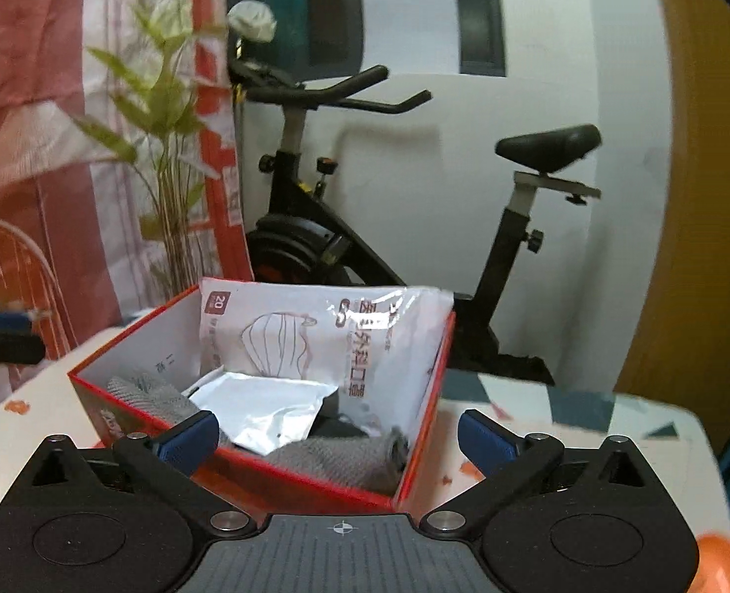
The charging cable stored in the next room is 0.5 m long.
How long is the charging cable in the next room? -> The charging cable is 0.5 m long.
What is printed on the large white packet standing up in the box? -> It has a line drawing of a pleated face mask and reddish Chinese characters.
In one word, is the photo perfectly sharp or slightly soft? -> Soft
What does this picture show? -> A robot gripper faces an open red-edged box holding packets and grey fabric on a table, with an exercise bike and a leafy plant behind it.
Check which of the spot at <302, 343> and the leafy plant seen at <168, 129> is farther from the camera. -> leafy plant seen at <168, 129>
